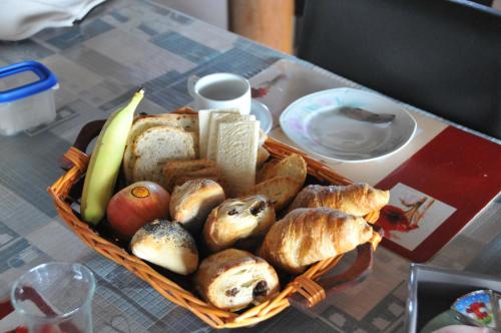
At what distance from the camera does the banana seen at (106, 161) appear? Reply in plain English. The distance between the lens and the banana seen at (106, 161) is 128.1 cm.
At what distance from the camera does the round bun seen at (235, 280) appear? Reply in plain English. The distance between the lens and the round bun seen at (235, 280) is 111.4 cm.
At what distance from the camera does the wicker basket seen at (189, 301) appear? Reply in plain English. The distance between the lens and the wicker basket seen at (189, 301) is 111.9 cm.
